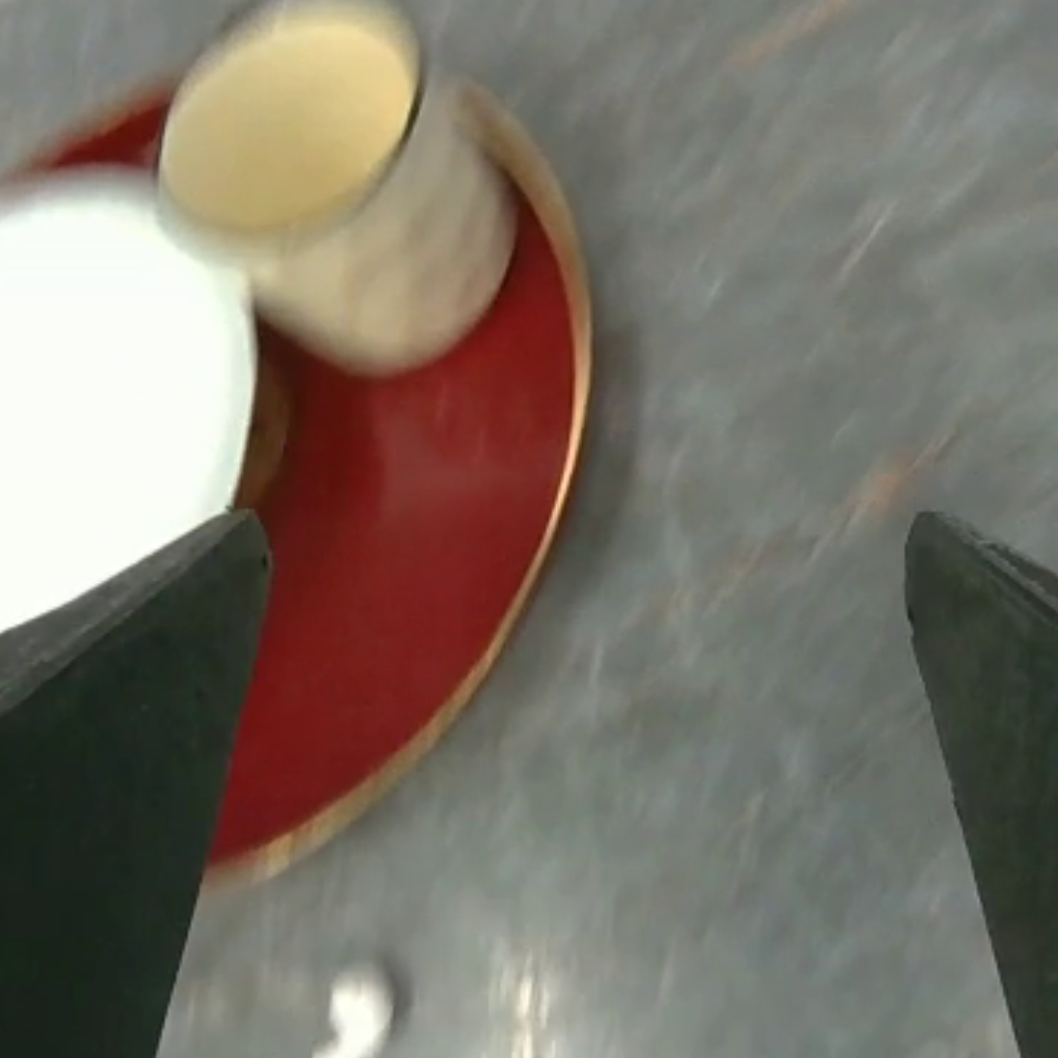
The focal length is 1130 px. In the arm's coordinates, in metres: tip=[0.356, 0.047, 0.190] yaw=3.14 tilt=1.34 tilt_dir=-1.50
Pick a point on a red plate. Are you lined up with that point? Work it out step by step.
Red plate: pixel (409, 510)
Spot straight below the gripper: (795, 743)
Gap right in the picture ~ -0.116 m
Gap up in the picture ~ 0.079 m
Picture right, in the arm's axes = (cos(yaw), sin(yaw)) = (cos(3.14), sin(3.14)) = (-1.000, 0.002)
Picture up, in the arm's axes = (-sin(yaw), cos(yaw)) = (-0.002, -1.000)
Move = gap right * picture right + gap up * picture up = -0.116 * (-1.000, 0.002) + 0.079 * (-0.002, -1.000) = (0.116, -0.079) m
Target = tip + move = (0.356, 0.047) + (0.116, -0.079) = (0.472, -0.032) m
Distance to move = sqrt(0.116**2 + (-0.079)**2) = 0.140 m
Lined up (within 0.02 m)? 0.140 >= 0.02, so no
